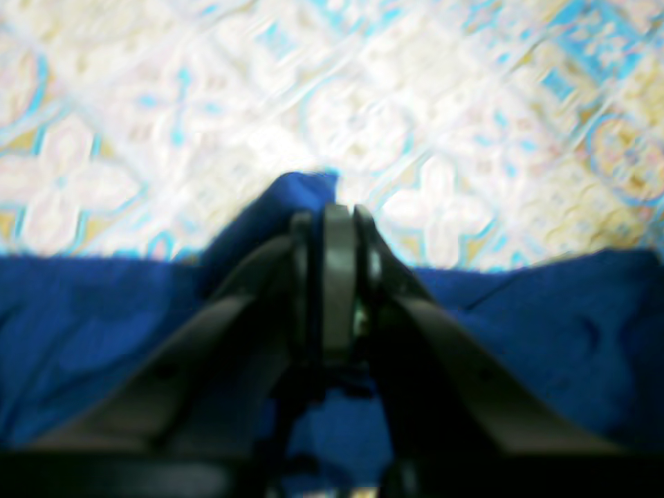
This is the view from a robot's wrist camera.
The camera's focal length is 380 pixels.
Q1. Of the two, pixel (294, 99) and pixel (652, 222), which is closest to the camera?
Options: pixel (294, 99) | pixel (652, 222)
A1. pixel (294, 99)

Q2. From the camera's point of view, is pixel (225, 122) or pixel (11, 365) farther away?
Options: pixel (11, 365) | pixel (225, 122)
A2. pixel (225, 122)

Q3. Work out which of pixel (519, 44) and pixel (22, 150) is closer to the camera.
Options: pixel (519, 44) | pixel (22, 150)
A3. pixel (22, 150)

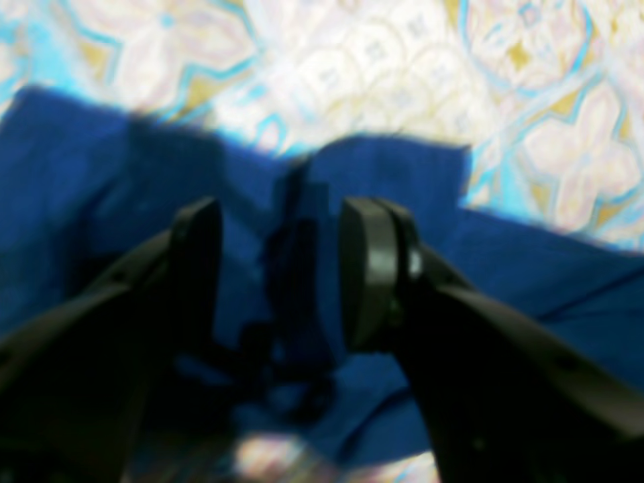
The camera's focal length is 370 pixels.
Q4. Of the two, pixel (642, 294) and pixel (514, 249), which is closest to the camera?
Options: pixel (642, 294) | pixel (514, 249)
A4. pixel (514, 249)

Q5. From the camera's point of view, is pixel (447, 140) or pixel (116, 29) farther away?
Options: pixel (447, 140) | pixel (116, 29)
A5. pixel (447, 140)

Q6. Work out which of pixel (70, 78) and pixel (634, 76) is closer to the camera.
Options: pixel (634, 76) | pixel (70, 78)
A6. pixel (70, 78)

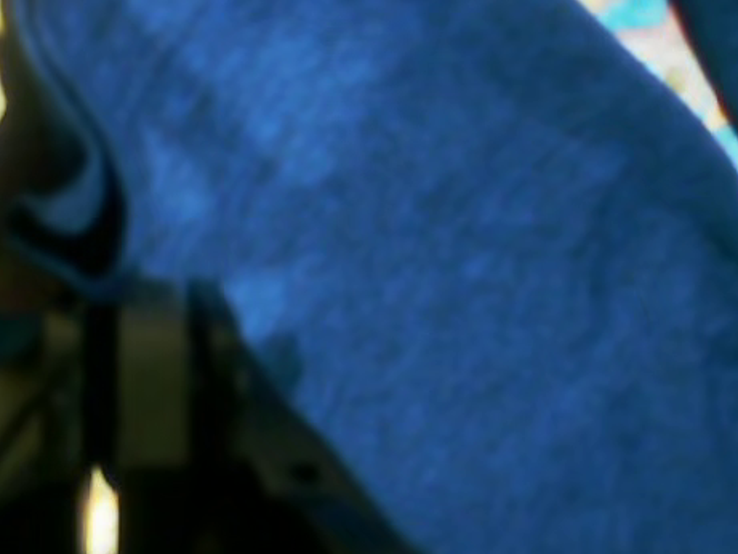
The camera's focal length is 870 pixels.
Q7. Of the two, pixel (133, 197) and pixel (733, 96), which is closest to the camera?
Options: pixel (733, 96) | pixel (133, 197)
A7. pixel (133, 197)

Q8. From the camera's point of view, is pixel (332, 516) or pixel (216, 224) farther away?
Options: pixel (332, 516) | pixel (216, 224)
A8. pixel (216, 224)

Q9. Work out which of pixel (152, 460) and pixel (232, 240) is closer to the camera.
Options: pixel (152, 460) | pixel (232, 240)
A9. pixel (152, 460)

